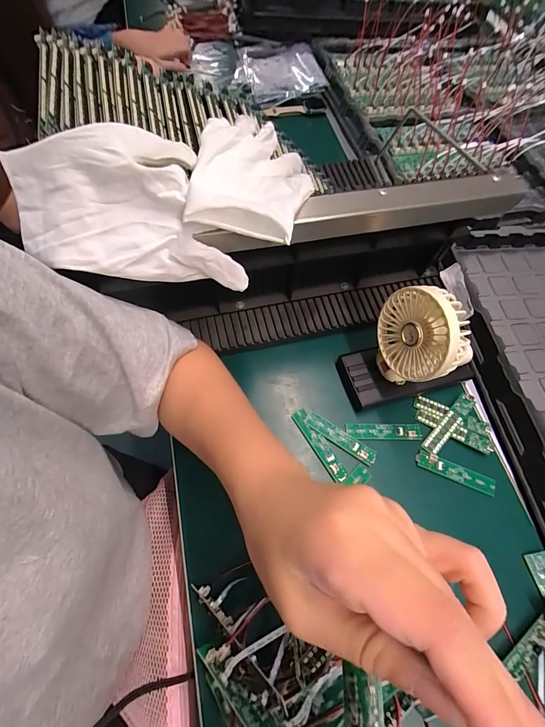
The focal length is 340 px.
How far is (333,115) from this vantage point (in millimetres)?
643

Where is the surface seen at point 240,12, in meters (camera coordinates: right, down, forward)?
(-0.066, -0.733, 0.701)

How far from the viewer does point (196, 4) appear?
29.22 inches

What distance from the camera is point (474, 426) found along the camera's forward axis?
0.377 m

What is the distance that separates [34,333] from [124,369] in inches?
2.49

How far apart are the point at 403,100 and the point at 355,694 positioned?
0.852 metres

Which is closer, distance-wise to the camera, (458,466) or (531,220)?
(458,466)

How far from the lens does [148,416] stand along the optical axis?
0.267 meters

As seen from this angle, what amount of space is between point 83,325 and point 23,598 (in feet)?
0.530

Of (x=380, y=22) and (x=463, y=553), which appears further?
(x=380, y=22)

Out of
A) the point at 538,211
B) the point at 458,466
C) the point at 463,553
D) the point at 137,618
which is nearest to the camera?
the point at 463,553

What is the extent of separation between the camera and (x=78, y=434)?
0.805ft

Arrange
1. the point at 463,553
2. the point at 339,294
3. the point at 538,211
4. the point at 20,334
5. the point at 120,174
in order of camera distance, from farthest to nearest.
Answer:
the point at 538,211 → the point at 339,294 → the point at 120,174 → the point at 20,334 → the point at 463,553

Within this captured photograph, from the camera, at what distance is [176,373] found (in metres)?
0.283

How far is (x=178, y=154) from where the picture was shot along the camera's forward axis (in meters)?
0.247

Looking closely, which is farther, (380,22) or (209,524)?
(380,22)

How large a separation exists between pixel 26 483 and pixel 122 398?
0.083 m

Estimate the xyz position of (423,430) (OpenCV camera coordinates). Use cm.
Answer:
(17.1, 7.6, 37.8)

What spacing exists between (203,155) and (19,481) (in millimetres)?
250

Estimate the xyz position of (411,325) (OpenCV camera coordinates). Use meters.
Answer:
(0.131, -0.036, 0.316)

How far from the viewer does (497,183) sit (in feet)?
1.036

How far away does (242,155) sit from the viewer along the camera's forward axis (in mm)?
287

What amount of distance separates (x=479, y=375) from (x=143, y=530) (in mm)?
414
